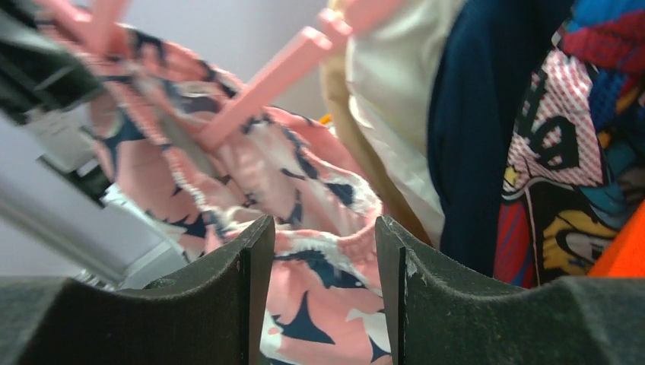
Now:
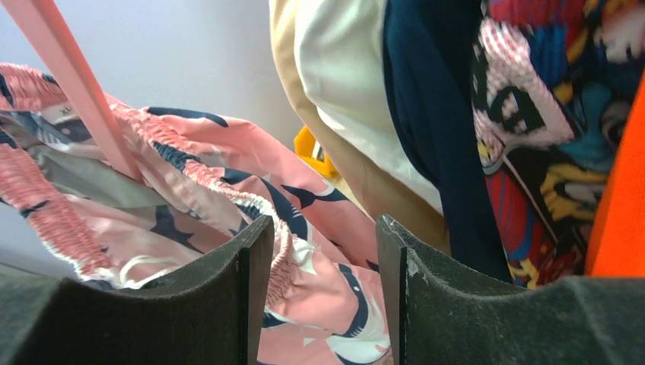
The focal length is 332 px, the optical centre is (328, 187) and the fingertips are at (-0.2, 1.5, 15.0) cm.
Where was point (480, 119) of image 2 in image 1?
[519, 143]
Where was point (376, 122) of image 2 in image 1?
[402, 132]
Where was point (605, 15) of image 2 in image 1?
out of view
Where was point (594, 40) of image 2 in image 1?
[639, 101]
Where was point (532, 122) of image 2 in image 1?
[568, 158]
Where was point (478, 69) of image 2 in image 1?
[531, 98]
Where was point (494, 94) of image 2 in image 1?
[542, 121]
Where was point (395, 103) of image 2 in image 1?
[435, 112]
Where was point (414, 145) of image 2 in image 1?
[439, 159]
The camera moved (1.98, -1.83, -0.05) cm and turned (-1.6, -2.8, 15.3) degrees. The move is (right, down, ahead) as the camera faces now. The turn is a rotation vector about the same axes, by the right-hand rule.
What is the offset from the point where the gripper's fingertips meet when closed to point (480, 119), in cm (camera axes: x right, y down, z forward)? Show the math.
In image 1: (519, 143)
Lens distortion: small
Corrected for the turn = (519, 143) rotated by (1.6, 2.8, -15.3) degrees = (522, 79)
Parallax in x = 522 - 480 = 42 px
Pixels from centre = 522 - 328 = 194 px
Depth = (focal length · move right - pixels from centre · move ahead) / parallax = (332 · 1.98 - 194 · (-0.05)) / 42 = (657.36 - (-9.7)) / 42 = 667.06 / 42 = 15.9 cm
Right of the camera = (x - centre x) · depth / focal length = (480 - 328) · 15.9 / 332 = 7.3 cm
Down from the camera = (y - centre y) · depth / focal length = (119 - 187) · 15.9 / 332 = -3.3 cm
From the fingertips = (right, down, depth) - fingertips = (7.3, -3.3, 15.9) - (-0.2, 1.5, 15.0) = (7.5, -4.8, 0.9) cm
Is that point where the fingertips would close? no
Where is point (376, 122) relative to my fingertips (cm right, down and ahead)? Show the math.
In image 1: (402, 132)
Lens distortion: small
Corrected for the turn = (402, 132) rotated by (1.6, 2.8, -15.3) degrees = (401, 102)
Parallax in x = 401 - 376 = 25 px
Pixels from centre = 401 - 328 = 73 px
Depth = (focal length · move right - pixels from centre · move ahead) / parallax = (332 · 1.98 - 73 · (-0.05)) / 25 = (657.36 - (-3.65)) / 25 = 661.01 / 25 = 26.4 cm
Right of the camera = (x - centre x) · depth / focal length = (376 - 328) · 26.4 / 332 = 3.8 cm
Down from the camera = (y - centre y) · depth / focal length = (122 - 187) · 26.4 / 332 = -5.2 cm
From the fingertips = (right, down, depth) - fingertips = (3.8, -5.2, 26.4) - (-0.2, 1.5, 15.0) = (4.0, -6.7, 11.4) cm
Is that point where the fingertips would close? no
